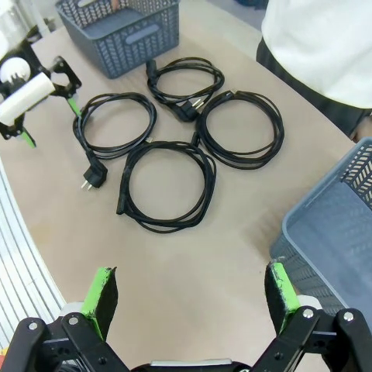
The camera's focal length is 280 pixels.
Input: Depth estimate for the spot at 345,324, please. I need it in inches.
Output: Around 3.1 inches.
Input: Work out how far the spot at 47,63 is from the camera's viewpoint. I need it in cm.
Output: Around 65.3 centimetres.
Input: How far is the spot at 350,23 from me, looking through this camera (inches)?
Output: Around 14.8 inches.
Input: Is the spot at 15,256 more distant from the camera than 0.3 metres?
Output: Yes.
